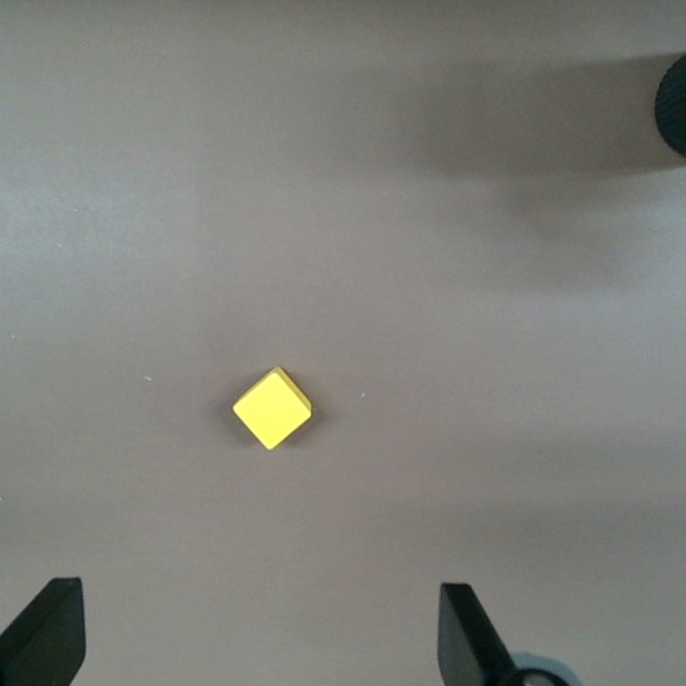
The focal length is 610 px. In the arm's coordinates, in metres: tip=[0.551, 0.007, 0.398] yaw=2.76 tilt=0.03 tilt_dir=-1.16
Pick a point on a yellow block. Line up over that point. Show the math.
Yellow block: pixel (274, 407)
Going straight down, the gripper lands at: (299, 409)
Offset right in the image: about -0.021 m
Offset up in the image: about 0.002 m
Image right, in the arm's axes = (cos(yaw), sin(yaw)) = (cos(2.76), sin(2.76)) = (-0.928, 0.372)
Image up, in the arm's axes = (-sin(yaw), cos(yaw)) = (-0.372, -0.928)
Move = offset right * image right + offset up * image up = -0.021 * (-0.928, 0.372) + 0.002 * (-0.372, -0.928) = (0.019, -0.010) m
Target = tip + move = (0.551, 0.007) + (0.019, -0.010) = (0.570, -0.003) m
Distance to move = sqrt(0.019^2 + (-0.010)^2) = 0.021 m
Lined up before moving (within 0.02 m)? 0.021 >= 0.02, so no
